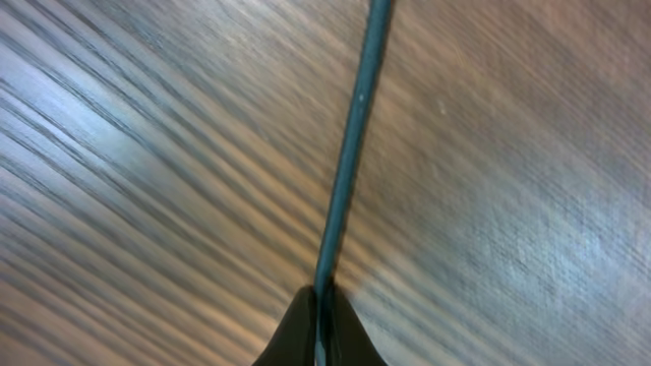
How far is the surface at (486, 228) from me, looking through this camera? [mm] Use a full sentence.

Seen from the camera, the surface at (486, 228) lies at a depth of 84mm.

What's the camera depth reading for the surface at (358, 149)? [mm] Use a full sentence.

In this image, the depth of the surface at (358, 149) is roughly 80mm.

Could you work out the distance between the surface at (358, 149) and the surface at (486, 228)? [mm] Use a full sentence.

The distance separating the surface at (358, 149) and the surface at (486, 228) is roughly 39mm.

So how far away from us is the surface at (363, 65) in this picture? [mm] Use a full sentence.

Relative to the camera, the surface at (363, 65) sits at a depth of 73mm.

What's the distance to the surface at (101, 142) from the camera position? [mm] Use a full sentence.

The surface at (101, 142) sits 85mm from the camera.

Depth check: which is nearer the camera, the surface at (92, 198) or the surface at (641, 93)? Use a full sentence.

Between the surface at (92, 198) and the surface at (641, 93), the one more in the foreground is the surface at (641, 93).

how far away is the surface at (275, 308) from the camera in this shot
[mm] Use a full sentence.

Judging by eye, the surface at (275, 308) is 98mm from the camera.

